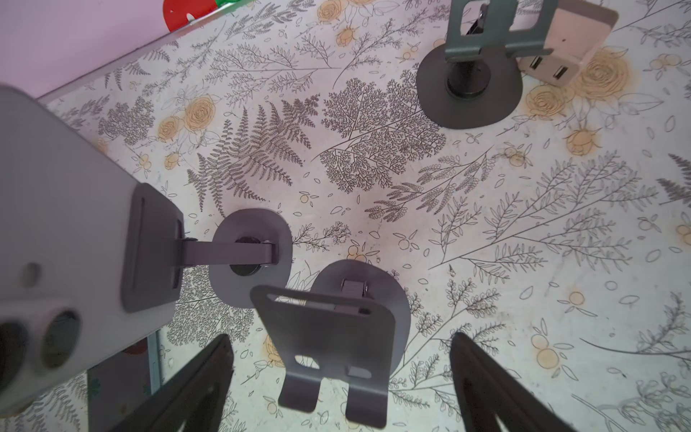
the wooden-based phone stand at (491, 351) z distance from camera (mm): not found
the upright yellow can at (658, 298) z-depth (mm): not found
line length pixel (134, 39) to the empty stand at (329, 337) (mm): 445
